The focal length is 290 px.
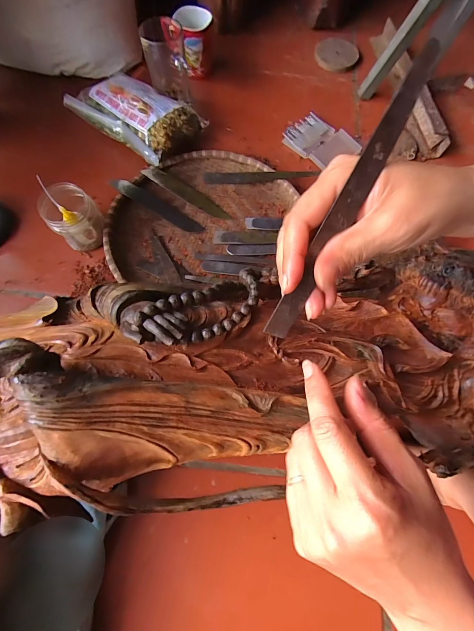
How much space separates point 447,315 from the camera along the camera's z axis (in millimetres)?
288

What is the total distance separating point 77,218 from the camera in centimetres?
43.8

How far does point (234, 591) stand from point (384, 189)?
50.2 cm

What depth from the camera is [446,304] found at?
29.3 cm

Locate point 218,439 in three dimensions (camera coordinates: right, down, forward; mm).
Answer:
(-13, 88, 208)

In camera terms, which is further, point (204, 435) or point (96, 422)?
point (204, 435)

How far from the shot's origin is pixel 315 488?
15.4 cm

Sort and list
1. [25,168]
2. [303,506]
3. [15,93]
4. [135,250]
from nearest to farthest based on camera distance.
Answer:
[303,506] < [135,250] < [25,168] < [15,93]

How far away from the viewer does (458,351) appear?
0.277 meters

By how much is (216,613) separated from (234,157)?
28.03 inches

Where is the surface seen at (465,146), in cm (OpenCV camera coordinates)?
(44.7, -33.2, 57.8)

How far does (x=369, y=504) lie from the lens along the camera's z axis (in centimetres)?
13.6

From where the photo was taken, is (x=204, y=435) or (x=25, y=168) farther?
(x=25, y=168)

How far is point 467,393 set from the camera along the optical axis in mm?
262

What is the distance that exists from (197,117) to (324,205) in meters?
0.510

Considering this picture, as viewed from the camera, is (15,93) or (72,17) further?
(15,93)

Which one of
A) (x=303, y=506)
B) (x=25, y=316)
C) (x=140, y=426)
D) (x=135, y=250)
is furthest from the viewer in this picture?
(x=135, y=250)

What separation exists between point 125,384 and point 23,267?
0.443 meters

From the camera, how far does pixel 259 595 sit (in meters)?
0.392

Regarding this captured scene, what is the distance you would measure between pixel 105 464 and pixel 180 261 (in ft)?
1.194

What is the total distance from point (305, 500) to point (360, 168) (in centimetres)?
18.7

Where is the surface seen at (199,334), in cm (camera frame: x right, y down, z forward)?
(-2.7, 1.4, 21.3)

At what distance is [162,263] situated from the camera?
0.490 metres
